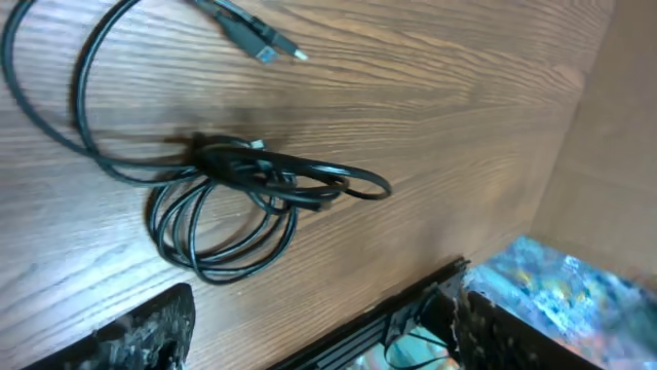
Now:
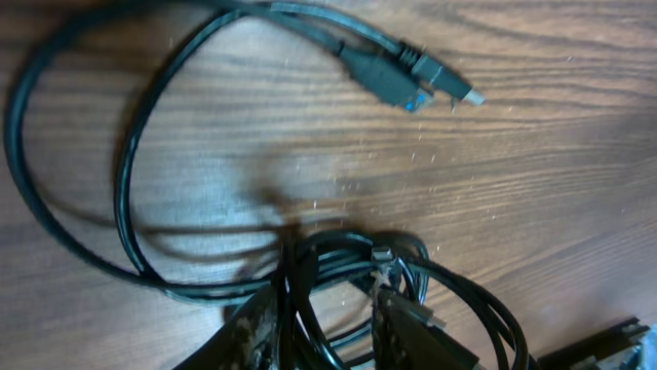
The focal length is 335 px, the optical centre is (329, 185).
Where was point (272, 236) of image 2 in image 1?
[183, 146]
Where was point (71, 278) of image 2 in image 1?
[28, 163]
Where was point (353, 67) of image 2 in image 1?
[226, 26]
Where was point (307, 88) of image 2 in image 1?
[200, 41]
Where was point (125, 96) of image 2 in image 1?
[85, 27]
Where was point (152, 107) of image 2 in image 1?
[102, 38]
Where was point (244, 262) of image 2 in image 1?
[162, 166]
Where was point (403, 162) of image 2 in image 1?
[267, 100]
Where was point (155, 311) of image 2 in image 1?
[92, 204]
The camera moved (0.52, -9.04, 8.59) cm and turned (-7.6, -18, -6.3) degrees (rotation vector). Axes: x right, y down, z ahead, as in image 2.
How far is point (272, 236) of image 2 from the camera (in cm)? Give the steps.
Same point in image 1: (183, 146)
Lens distortion: small
Without the rotation = (183, 146) rotated by (7.6, 18, 6.3) degrees = (301, 95)
Disparity in y = 95 − 236 = -141 px
Pixels from centre = 95 − 185 = -90 px
Depth = (focal length × move down − pixels from centre × move ahead) ÷ disparity = (335 × (-9.04) − (-90) × 8.59) ÷ (-141) = (-3028.4 − (-773.1)) ÷ (-141) = -2255.3 ÷ (-141) = 16.0 cm
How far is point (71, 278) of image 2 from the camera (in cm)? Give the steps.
Same point in image 1: (28, 163)
Lens distortion: small
Without the rotation = (28, 163) rotated by (7.6, 18, 6.3) degrees = (182, 103)
Disparity in y = 103 − 278 = -175 px
Pixels from centre = 103 − 185 = -82 px
Depth = (focal length × move down − pixels from centre × move ahead) ÷ disparity = (335 × (-9.04) − (-82) × 8.59) ÷ (-175) = (-3028.4 − (-704.38)) ÷ (-175) = -2324.02 ÷ (-175) = 13.3 cm
